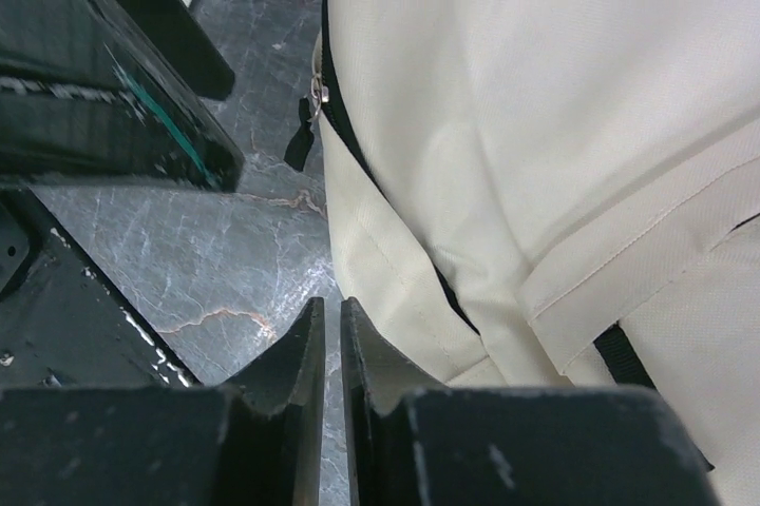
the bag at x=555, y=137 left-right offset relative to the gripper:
right by 9 cm
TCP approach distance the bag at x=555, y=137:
7 cm
